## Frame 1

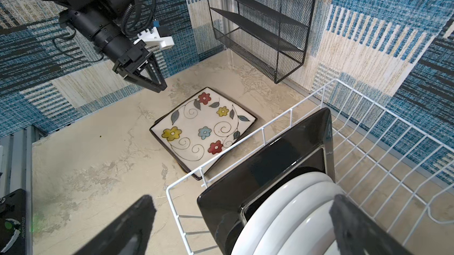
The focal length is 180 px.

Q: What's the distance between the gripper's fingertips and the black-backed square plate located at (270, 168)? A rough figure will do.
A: about 132 mm
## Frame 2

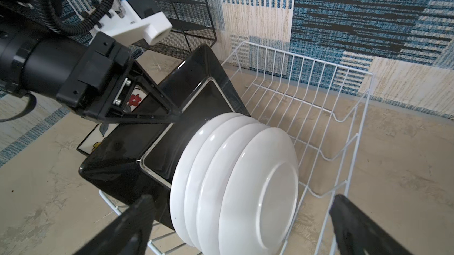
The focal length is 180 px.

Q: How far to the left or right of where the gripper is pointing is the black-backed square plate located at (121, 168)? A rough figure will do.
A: 135 mm to the left
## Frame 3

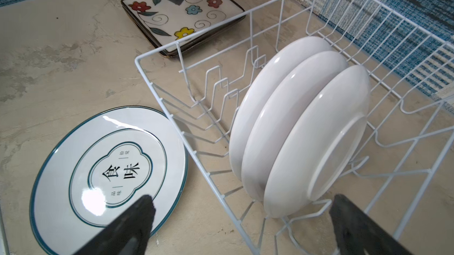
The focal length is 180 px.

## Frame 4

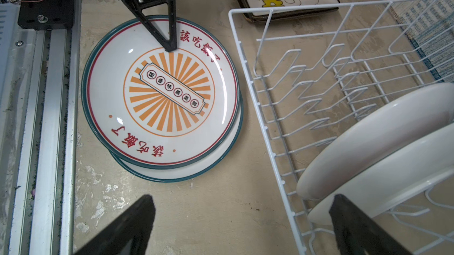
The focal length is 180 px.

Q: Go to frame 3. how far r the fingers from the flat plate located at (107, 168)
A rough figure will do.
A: about 277 mm
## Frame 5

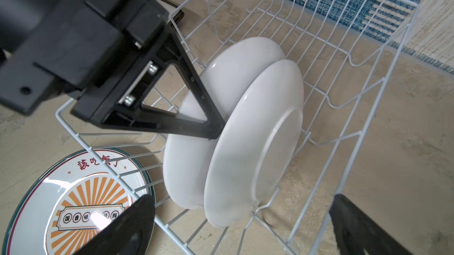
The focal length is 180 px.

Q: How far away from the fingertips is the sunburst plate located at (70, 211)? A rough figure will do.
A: about 345 mm
